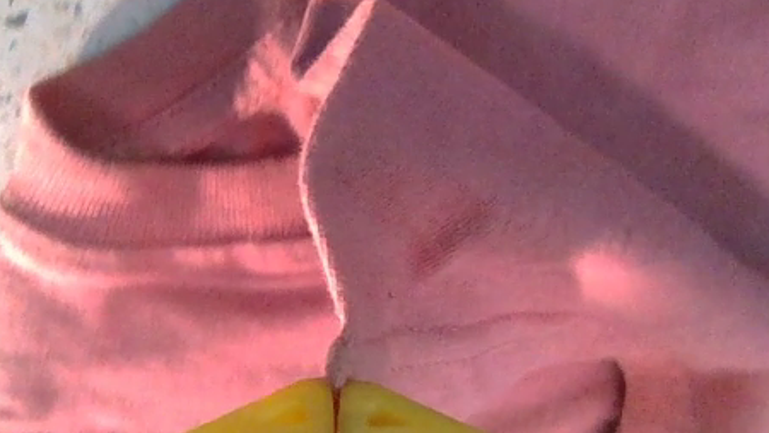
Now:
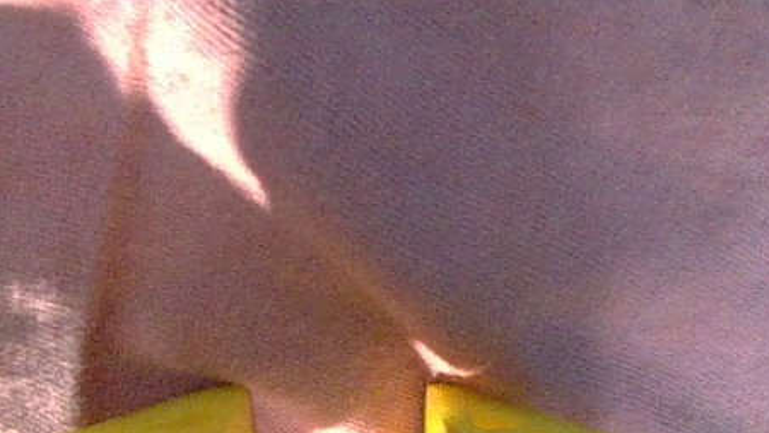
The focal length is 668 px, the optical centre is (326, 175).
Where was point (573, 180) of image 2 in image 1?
out of view
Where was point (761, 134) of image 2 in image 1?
out of view
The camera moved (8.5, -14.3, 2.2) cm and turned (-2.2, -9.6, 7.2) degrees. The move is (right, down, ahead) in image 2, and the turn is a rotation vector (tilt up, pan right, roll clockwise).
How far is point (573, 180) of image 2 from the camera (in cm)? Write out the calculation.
Match in image 1: out of view, so can't triangulate
Depth by eye ≈ 8.5 cm
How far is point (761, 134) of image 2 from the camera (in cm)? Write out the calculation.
Match in image 1: out of view, so can't triangulate
Depth by eye ≈ 8.4 cm
